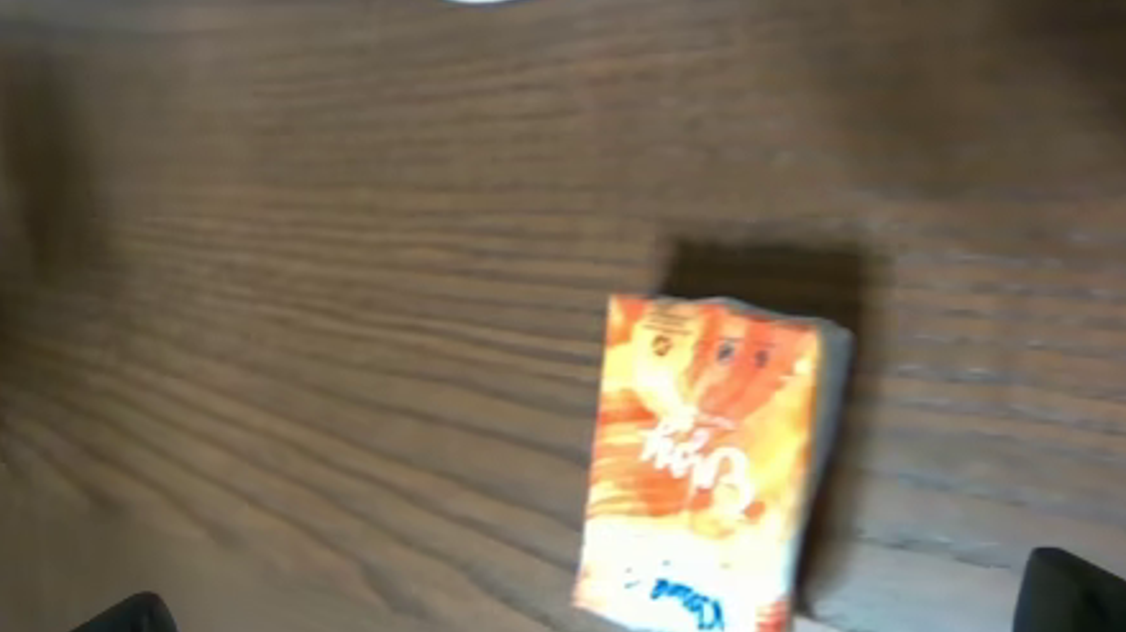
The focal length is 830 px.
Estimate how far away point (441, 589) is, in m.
0.252
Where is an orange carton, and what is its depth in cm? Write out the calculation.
Position in the image: (710, 479)
Edge pixels: (593, 459), (809, 502)
Size in pixels = sqrt((809 - 593)^2 + (502 - 459)^2) = 220 px
Real size: about 4.8 cm
Depth = focal length * real size / size in pixels = 830 * 4.8 / 220 = 18.1 cm
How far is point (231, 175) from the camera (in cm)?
30.1
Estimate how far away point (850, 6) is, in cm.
18.4
